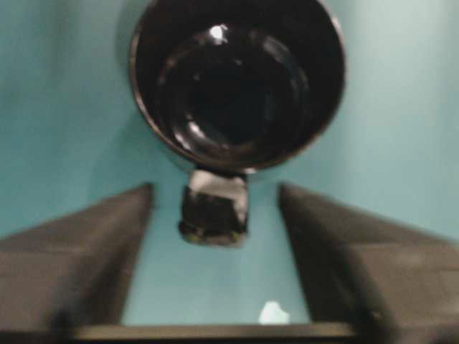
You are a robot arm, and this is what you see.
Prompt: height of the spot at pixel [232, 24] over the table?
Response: 3.1 cm

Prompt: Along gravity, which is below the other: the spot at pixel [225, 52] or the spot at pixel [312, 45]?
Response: The spot at pixel [225, 52]

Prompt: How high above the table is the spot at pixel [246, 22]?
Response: 3.4 cm

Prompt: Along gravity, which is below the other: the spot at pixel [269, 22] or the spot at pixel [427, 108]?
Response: The spot at pixel [427, 108]

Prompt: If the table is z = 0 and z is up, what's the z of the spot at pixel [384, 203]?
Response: 0.0 cm

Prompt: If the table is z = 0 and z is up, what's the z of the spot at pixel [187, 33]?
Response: 3.2 cm

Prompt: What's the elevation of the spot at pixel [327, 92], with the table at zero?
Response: 5.1 cm

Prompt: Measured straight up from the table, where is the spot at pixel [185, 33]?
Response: 3.2 cm

